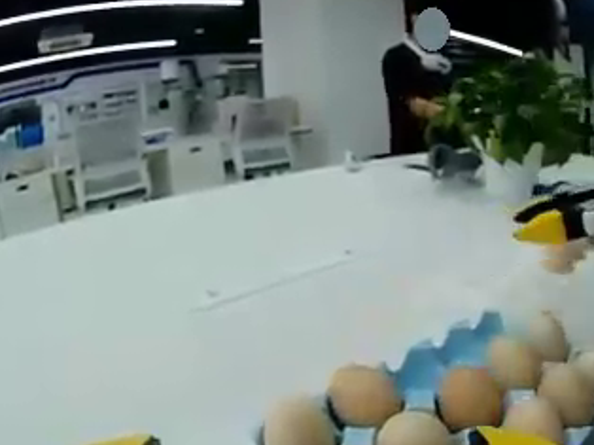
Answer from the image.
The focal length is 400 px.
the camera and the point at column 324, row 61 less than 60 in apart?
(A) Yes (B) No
(B) No
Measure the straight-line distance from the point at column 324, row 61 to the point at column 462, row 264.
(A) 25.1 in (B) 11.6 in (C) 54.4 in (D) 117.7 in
(D) 117.7 in
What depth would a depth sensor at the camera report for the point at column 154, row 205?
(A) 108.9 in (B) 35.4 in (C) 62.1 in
(B) 35.4 in
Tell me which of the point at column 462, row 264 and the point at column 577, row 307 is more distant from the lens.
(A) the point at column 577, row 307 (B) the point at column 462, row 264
(B) the point at column 462, row 264
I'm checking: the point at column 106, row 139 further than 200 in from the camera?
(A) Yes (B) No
(B) No
